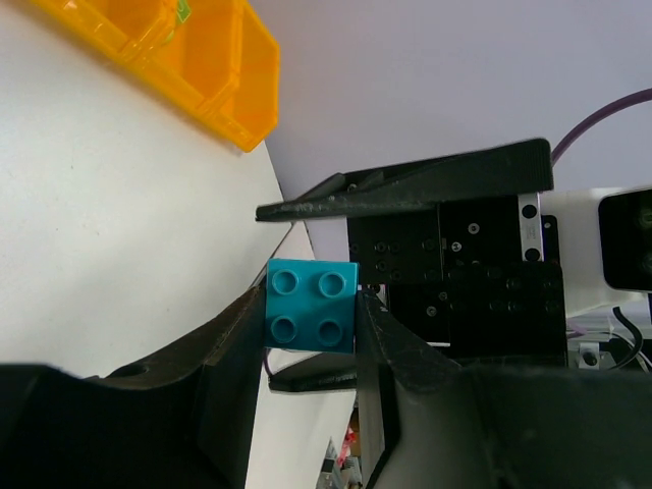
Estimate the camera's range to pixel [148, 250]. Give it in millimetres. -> 462mm
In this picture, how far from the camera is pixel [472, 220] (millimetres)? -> 182mm
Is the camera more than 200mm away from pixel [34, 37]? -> yes
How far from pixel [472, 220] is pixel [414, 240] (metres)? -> 0.028m
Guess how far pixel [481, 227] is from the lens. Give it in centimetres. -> 18.0cm
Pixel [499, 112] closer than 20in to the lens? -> no
